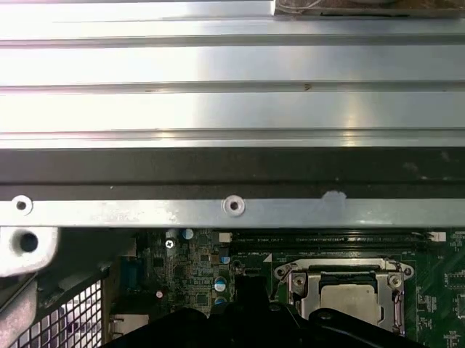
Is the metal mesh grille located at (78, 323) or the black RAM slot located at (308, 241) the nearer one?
Of the metal mesh grille located at (78, 323) and the black RAM slot located at (308, 241), the shallower in depth is the metal mesh grille.
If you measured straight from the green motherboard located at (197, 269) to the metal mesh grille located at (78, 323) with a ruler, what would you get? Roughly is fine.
A straight line from the green motherboard located at (197, 269) to the metal mesh grille located at (78, 323) would be 3 inches long.
